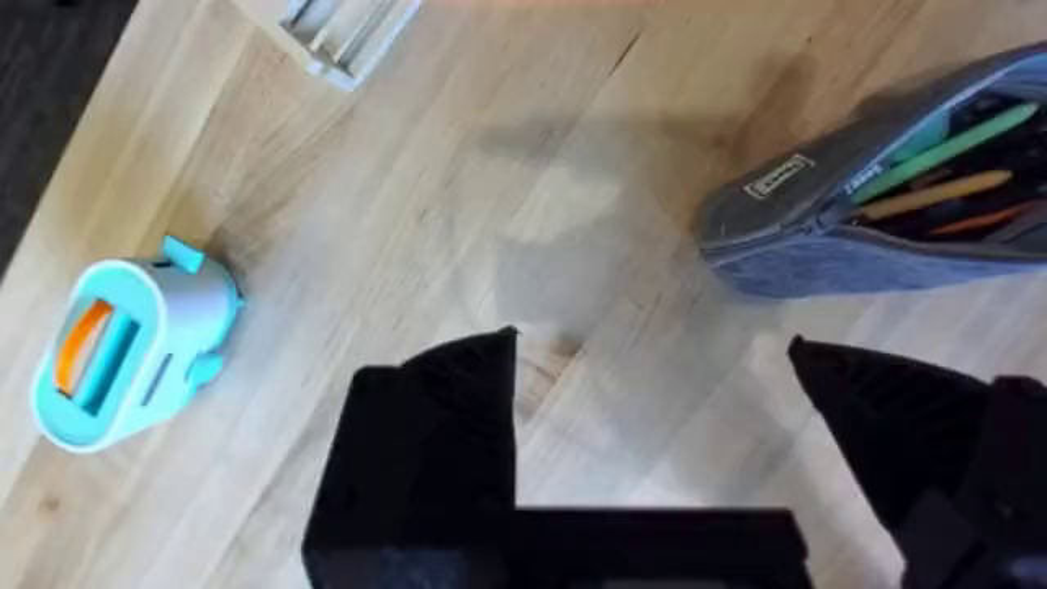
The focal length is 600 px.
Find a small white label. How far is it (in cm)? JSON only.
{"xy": [761, 188], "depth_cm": 35.7}
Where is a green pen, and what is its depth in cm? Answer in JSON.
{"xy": [1016, 115], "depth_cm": 33.1}
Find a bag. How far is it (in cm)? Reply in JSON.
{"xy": [787, 244], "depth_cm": 32.5}
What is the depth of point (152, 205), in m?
0.46
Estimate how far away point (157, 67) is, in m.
0.45
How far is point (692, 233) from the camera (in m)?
0.40
